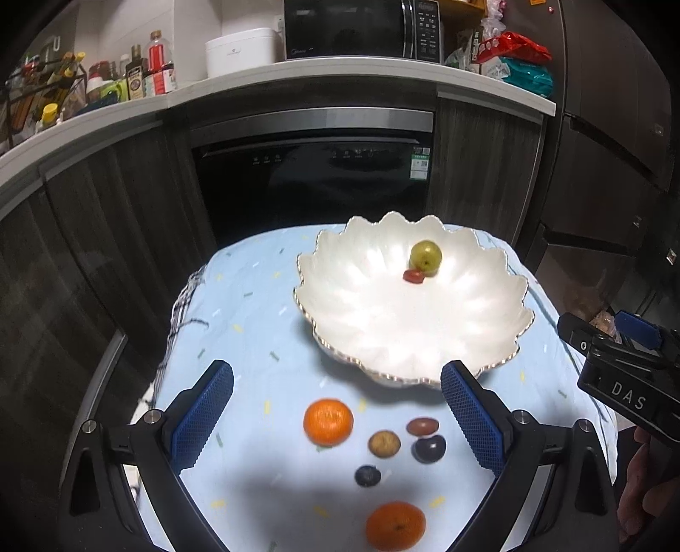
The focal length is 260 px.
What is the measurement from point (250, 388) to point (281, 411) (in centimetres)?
4.3

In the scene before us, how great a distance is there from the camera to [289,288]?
0.370 metres

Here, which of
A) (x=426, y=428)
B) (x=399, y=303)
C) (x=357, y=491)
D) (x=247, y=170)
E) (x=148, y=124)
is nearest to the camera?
(x=357, y=491)

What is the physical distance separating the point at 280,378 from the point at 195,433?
20.1 cm

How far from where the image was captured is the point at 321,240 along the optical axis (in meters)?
0.345

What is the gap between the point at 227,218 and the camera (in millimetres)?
659

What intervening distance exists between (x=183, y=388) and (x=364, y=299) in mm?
253

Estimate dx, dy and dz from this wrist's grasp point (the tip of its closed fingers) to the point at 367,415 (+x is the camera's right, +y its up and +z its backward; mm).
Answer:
(31, -88, -101)

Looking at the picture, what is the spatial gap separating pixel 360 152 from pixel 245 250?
0.340 meters

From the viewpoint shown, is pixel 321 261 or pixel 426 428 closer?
pixel 426 428

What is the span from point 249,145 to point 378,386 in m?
0.573

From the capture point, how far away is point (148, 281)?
0.465 m

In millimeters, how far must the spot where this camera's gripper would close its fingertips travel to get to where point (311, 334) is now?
183

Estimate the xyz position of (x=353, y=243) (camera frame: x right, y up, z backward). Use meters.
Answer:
(0.025, 0.067, -0.376)

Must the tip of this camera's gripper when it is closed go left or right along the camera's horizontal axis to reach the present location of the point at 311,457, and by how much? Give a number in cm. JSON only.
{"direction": "left", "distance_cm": 2.2}

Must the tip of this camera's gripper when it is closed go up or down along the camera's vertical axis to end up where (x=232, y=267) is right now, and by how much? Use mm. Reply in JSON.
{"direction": "up", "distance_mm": 71}

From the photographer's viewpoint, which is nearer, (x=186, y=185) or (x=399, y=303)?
(x=399, y=303)

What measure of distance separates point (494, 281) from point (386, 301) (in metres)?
0.154

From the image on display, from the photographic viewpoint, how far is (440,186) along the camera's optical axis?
584 millimetres

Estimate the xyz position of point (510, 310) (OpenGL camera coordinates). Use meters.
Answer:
(0.210, -0.026, -0.264)

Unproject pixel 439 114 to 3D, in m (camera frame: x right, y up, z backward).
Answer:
(0.233, 0.395, -0.460)

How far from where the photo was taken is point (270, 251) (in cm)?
44.1

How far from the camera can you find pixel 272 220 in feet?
2.186

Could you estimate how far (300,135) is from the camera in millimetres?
514

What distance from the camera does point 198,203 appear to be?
615 mm

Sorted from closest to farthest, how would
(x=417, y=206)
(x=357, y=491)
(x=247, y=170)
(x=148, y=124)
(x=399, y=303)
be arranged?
(x=357, y=491) < (x=399, y=303) < (x=148, y=124) < (x=247, y=170) < (x=417, y=206)

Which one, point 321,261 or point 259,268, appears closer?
point 321,261
